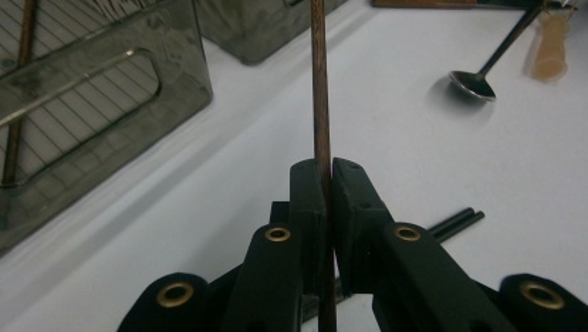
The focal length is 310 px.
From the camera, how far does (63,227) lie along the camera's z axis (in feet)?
0.524

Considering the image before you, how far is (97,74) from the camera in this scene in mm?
133

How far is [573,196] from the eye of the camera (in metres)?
0.187

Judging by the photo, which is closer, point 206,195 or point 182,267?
point 182,267

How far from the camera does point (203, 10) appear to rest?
21.5cm

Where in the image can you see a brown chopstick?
[321,101]

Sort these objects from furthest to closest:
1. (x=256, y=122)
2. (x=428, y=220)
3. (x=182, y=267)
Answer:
(x=256, y=122)
(x=428, y=220)
(x=182, y=267)

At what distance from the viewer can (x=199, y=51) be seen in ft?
0.562

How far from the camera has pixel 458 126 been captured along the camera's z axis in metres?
0.210

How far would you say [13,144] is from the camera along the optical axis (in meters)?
0.181

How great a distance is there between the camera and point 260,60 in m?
0.229

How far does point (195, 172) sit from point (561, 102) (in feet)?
0.879

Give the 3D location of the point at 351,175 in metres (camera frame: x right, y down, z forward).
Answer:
(0.018, 0.003, 0.096)

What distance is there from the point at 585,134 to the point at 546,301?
231 millimetres

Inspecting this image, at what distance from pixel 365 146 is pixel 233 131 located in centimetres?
8.5

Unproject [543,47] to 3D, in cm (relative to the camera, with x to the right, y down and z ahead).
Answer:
(19.8, -9.4, 24.1)

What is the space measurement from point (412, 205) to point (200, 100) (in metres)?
0.145

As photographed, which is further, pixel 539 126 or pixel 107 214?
pixel 539 126
